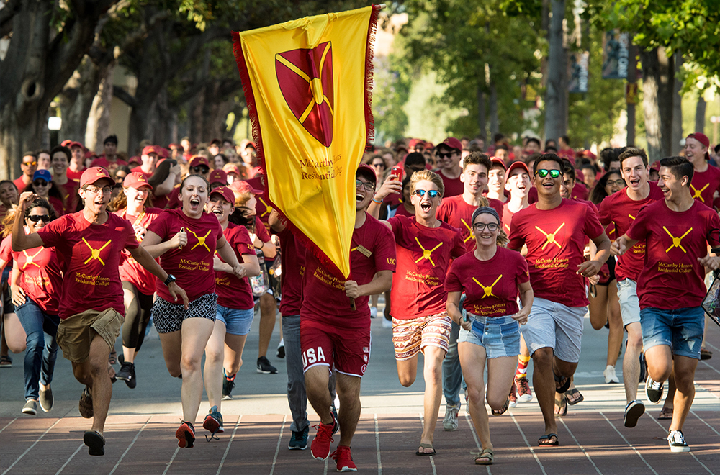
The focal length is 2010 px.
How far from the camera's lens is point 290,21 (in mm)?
13461

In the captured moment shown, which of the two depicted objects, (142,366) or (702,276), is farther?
(142,366)

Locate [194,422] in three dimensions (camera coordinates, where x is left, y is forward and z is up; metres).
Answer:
(1.30, 15.82, -1.46)

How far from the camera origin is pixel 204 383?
16672 mm

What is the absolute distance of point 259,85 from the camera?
13.4m

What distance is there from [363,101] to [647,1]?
71.1 ft

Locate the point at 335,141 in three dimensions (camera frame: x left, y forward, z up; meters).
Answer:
(0.16, 13.42, 0.64)

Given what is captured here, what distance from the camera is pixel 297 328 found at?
14.7m

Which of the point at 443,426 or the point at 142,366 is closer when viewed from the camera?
the point at 443,426

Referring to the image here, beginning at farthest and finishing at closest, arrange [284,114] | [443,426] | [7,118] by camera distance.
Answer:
[7,118]
[443,426]
[284,114]

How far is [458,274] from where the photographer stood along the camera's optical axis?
1434 centimetres

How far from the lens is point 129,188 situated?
1914 cm

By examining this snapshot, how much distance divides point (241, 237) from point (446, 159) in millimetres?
4021

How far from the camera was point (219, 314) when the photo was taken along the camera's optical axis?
53.2ft

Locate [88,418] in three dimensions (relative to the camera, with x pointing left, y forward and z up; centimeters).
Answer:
(223, 1647, -149)

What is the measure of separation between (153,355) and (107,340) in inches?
364

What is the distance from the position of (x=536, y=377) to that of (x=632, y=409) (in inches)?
30.8

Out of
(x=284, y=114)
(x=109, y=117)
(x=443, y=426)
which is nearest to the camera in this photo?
(x=284, y=114)

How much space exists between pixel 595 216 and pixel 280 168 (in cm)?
319

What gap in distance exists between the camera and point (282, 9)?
194 feet

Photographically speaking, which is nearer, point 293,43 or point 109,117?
point 293,43

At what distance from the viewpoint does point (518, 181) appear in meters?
18.5

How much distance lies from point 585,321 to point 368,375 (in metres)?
8.93
